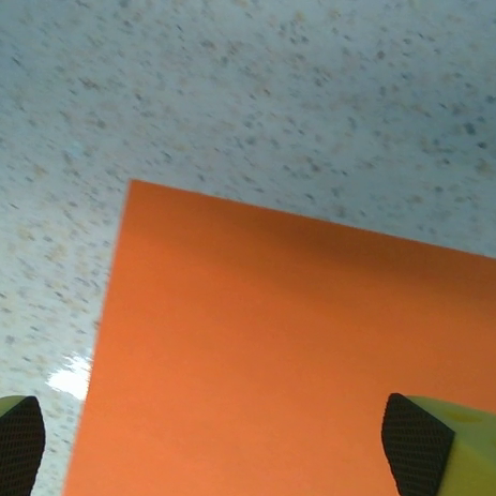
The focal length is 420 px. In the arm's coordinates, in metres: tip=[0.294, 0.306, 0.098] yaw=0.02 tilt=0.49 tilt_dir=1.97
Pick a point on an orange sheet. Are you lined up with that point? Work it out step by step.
Orange sheet: at (261, 332)
Where the gripper would land: (252, 341)
Gap right in the picture ~ 0.004 m
Gap up in the picture ~ 0.004 m
Picture right, in the arm's axes = (cos(yaw), sin(yaw)) = (cos(0.02), sin(0.02)) = (1.000, 0.020)
Picture up, in the arm's axes = (-sin(yaw), cos(yaw)) = (-0.020, 1.000)
Move = gap right * picture right + gap up * picture up = 0.004 * (1.000, 0.020) + 0.004 * (-0.020, 1.000) = (0.004, 0.004) m
New position = tip + move = (0.294, 0.306) + (0.004, 0.004) = (0.298, 0.310) m
Length of the move = sqrt(0.004**2 + 0.004**2) = 0.006 m
Lined up (within 0.02 m)? 0.006 < 0.02, so yes
